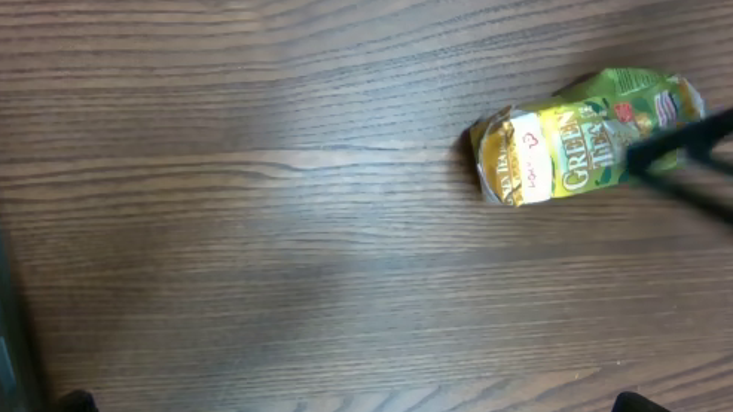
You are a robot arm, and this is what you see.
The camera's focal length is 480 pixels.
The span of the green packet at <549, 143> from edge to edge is 6.2 centimetres.
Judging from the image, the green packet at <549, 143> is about 13.7 centimetres long.
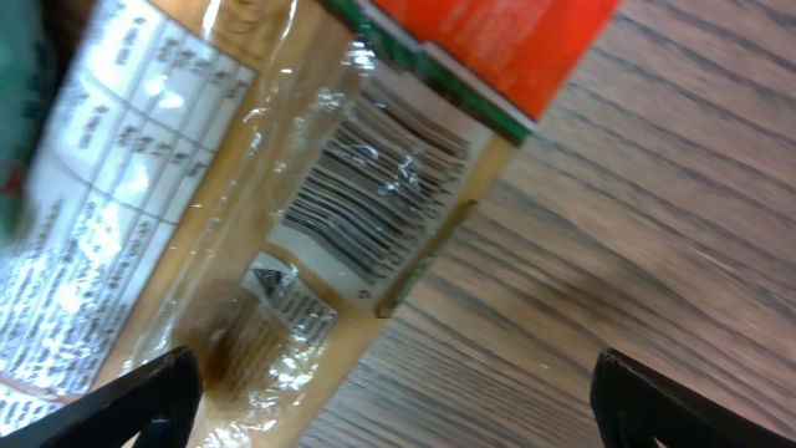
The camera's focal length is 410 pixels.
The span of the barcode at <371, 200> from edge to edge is 3.3 centimetres.
